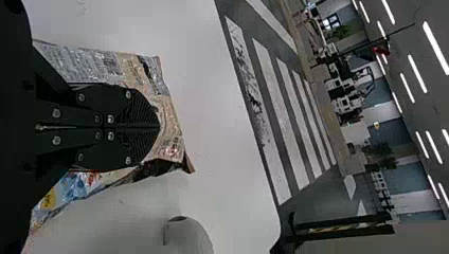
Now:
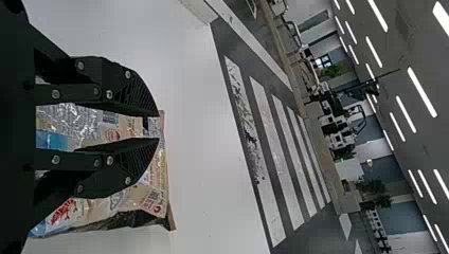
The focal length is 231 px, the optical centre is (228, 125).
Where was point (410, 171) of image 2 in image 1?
[417, 133]
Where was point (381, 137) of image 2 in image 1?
[390, 99]
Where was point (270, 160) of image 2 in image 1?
[275, 123]
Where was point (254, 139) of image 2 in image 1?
[259, 103]
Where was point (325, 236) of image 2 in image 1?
[330, 196]
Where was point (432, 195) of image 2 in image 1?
[438, 155]
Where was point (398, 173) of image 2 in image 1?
[406, 135]
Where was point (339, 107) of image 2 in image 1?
[347, 70]
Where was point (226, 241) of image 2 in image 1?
[226, 180]
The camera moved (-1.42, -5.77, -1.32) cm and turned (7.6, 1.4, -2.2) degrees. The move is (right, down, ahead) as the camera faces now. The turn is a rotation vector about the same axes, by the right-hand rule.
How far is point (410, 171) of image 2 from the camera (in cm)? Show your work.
In image 1: (417, 133)
Lens distortion: small
Without the rotation = (417, 133) rotated by (-7.6, -1.4, 2.2) degrees = (410, 171)
Parallax in x = 410 - 410 = 0 px, too small to triangulate
Depth ~ 1005.1 cm
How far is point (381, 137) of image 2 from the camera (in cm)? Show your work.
In image 1: (390, 99)
Lens distortion: small
Without the rotation = (390, 99) rotated by (-7.6, -1.4, 2.2) degrees = (381, 136)
Parallax in y = 136 - 137 = -1 px, too small to triangulate
Depth ~ 1292.9 cm
